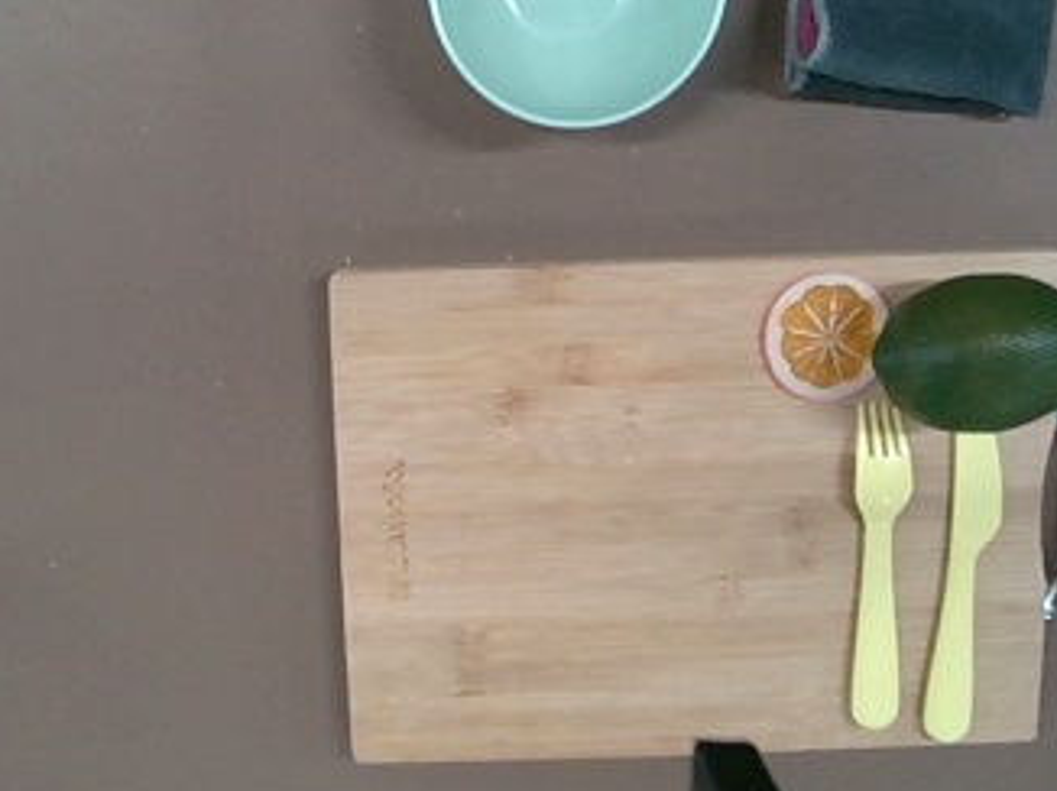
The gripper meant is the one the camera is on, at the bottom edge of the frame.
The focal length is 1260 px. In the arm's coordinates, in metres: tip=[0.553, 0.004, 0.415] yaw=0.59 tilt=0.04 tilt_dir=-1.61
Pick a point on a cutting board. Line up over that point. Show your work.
Cutting board: at (598, 526)
Going straight down, the gripper lands at: (404, 311)
Offset right in the image ~ 0.087 m
Offset up in the image ~ -0.102 m
Image right, in the arm's axes = (cos(yaw), sin(yaw)) = (cos(0.59), sin(0.59)) = (0.831, 0.556)
Image up, in the arm's axes = (-sin(yaw), cos(yaw)) = (-0.556, 0.831)
Move = offset right * image right + offset up * image up = 0.087 * (0.831, 0.556) + (-0.102) * (-0.556, 0.831) = (0.129, -0.036) m
New position = tip + move = (0.553, 0.004) + (0.129, -0.036) = (0.682, -0.032) m
Distance to move = sqrt(0.129**2 + (-0.036)**2) = 0.134 m
Lined up already (within 0.02 m)? 0.134 >= 0.02, so no
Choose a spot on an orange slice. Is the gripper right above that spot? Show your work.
Orange slice: at (821, 325)
Going straight down, the gripper lands at: (404, 311)
Offset right in the image ~ 0.185 m
Offset up in the image ~ -0.007 m
Image right, in the arm's axes = (cos(yaw), sin(yaw)) = (cos(0.59), sin(0.59)) = (0.831, 0.556)
Image up, in the arm's axes = (-sin(yaw), cos(yaw)) = (-0.556, 0.831)
Move = offset right * image right + offset up * image up = 0.185 * (0.831, 0.556) + (-0.007) * (-0.556, 0.831) = (0.158, 0.097) m
New position = tip + move = (0.553, 0.004) + (0.158, 0.097) = (0.711, 0.101) m
Distance to move = sqrt(0.158**2 + 0.097**2) = 0.185 m
Lined up (within 0.02 m)? 0.185 >= 0.02, so no
